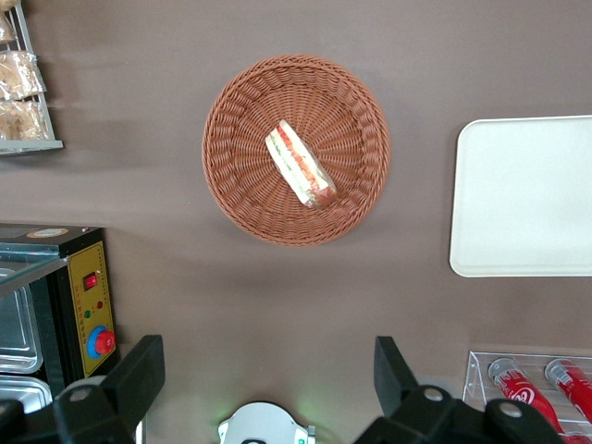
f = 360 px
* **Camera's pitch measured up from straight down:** 15 deg
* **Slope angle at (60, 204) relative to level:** 0 deg
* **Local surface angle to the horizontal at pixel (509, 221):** 0 deg
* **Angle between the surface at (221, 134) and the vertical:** 31 deg
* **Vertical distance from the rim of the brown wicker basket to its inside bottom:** 4.4 cm
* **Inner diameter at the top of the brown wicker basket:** 27.5 cm
